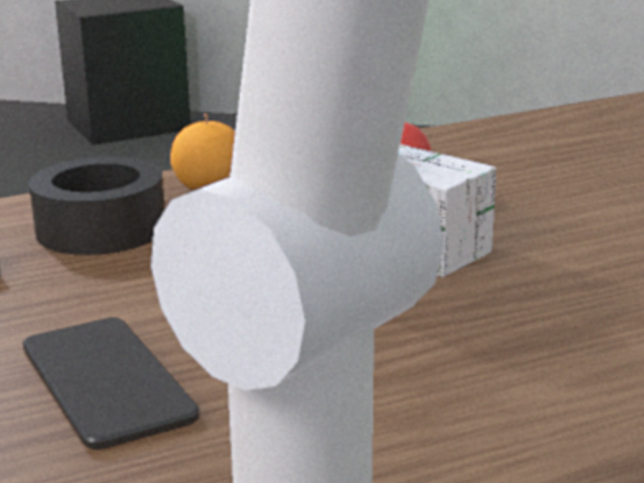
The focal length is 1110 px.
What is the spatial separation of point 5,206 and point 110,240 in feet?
0.549

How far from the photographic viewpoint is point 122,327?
759 millimetres

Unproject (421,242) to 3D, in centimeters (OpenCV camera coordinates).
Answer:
(3.7, 0.0, 41.4)

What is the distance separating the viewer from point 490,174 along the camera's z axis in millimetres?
865

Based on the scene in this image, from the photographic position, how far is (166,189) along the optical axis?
3.427 ft

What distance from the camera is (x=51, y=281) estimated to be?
0.851 metres

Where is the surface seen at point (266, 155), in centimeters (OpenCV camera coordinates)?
(-1.9, -2.9, 37.3)

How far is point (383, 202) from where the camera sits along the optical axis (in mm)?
395

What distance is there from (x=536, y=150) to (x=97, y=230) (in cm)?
47.4

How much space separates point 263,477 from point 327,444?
0.030m

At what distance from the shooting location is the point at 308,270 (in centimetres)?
36.8

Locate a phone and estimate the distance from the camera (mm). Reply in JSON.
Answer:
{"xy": [109, 383], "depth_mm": 687}

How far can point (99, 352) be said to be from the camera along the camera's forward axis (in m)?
0.726

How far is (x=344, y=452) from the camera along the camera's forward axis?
42.5 centimetres
